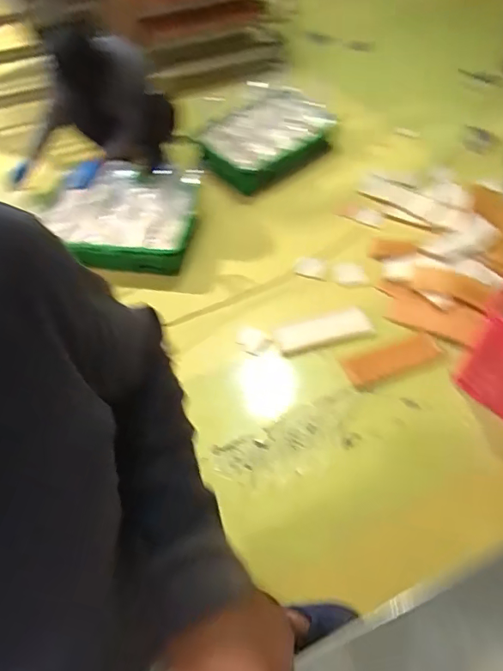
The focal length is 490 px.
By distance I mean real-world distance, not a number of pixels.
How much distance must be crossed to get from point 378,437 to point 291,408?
298mm

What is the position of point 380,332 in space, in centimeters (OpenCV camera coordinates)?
(48.7, -1.1, 183.0)

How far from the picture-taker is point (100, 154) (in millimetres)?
2067

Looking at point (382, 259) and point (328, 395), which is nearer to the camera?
point (328, 395)

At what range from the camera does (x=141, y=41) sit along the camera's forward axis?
2.061 metres

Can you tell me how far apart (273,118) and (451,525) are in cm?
191.9

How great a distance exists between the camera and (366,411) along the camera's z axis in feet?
5.411

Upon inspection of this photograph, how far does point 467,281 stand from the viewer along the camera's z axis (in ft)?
6.058

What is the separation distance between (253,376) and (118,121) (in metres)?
1.336

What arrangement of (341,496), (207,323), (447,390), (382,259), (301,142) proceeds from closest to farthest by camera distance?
(341,496) → (447,390) → (207,323) → (382,259) → (301,142)

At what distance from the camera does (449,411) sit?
1.571m

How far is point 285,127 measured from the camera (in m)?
2.350

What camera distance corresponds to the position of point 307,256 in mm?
2033

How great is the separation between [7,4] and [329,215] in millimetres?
1549

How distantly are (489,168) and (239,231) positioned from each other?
3.850ft

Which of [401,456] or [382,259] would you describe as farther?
[382,259]

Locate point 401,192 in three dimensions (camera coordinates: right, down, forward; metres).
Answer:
(0.698, -0.666, 2.260)

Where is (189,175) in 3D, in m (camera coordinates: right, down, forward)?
(-0.263, -0.676, 2.049)

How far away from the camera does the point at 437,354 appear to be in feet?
5.639

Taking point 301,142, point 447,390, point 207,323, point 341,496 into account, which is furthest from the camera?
point 301,142

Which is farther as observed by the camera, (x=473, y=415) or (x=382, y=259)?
(x=382, y=259)

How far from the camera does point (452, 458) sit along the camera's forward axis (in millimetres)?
1473

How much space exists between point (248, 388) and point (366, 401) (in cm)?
41.1
